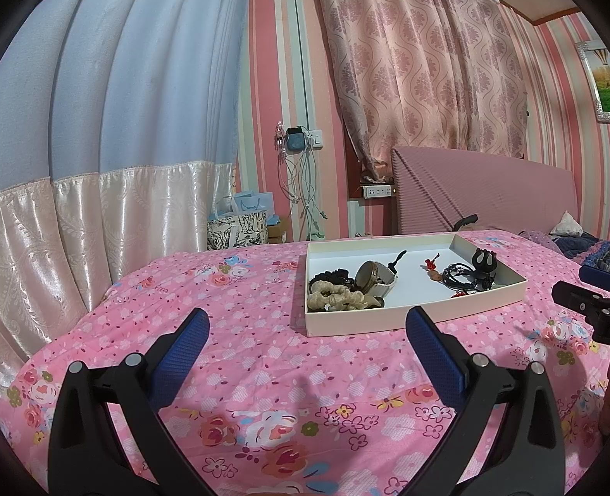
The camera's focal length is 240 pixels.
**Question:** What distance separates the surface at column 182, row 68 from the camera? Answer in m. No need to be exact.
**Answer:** 0.48 m from the camera.

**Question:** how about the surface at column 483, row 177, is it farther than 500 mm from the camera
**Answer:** yes

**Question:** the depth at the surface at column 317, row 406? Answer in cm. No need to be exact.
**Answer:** That's 17 cm.

